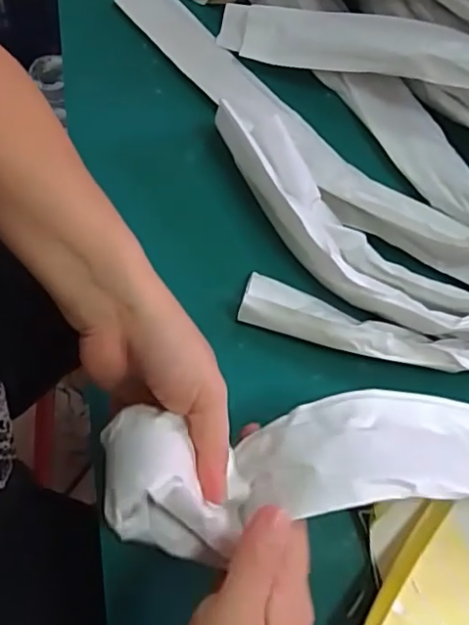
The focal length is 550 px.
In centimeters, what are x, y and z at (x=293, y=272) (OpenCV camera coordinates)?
(4.2, -3.7, 44.2)

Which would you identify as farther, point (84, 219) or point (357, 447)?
point (357, 447)

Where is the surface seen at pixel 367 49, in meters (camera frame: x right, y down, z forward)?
(0.112, -0.224, 0.446)

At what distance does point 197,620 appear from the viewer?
29.8 cm

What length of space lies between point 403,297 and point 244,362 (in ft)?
0.406

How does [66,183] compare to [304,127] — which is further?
[304,127]

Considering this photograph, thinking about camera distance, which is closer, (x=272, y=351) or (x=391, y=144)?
(x=272, y=351)

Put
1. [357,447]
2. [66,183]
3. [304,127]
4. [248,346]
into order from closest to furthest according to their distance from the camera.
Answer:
1. [66,183]
2. [357,447]
3. [248,346]
4. [304,127]

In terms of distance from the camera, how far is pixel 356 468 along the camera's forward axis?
0.322 meters

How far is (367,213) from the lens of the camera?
440 millimetres

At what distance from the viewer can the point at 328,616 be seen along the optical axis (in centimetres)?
40.7

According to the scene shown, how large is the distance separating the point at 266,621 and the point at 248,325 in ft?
0.609

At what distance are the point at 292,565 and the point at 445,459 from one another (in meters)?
0.102

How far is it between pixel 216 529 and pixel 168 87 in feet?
1.116

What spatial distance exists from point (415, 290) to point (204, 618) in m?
0.256

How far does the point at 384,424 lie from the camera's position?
0.346 meters

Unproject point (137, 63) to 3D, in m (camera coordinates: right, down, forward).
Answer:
(-0.088, -0.228, 0.460)

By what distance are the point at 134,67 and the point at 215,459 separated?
0.335 meters

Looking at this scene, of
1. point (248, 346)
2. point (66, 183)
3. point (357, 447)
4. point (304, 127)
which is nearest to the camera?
point (66, 183)

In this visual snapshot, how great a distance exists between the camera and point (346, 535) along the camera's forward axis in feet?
1.398

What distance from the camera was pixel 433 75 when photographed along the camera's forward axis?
447 millimetres

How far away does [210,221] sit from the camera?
445 millimetres

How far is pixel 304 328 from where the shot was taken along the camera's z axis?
0.417 m
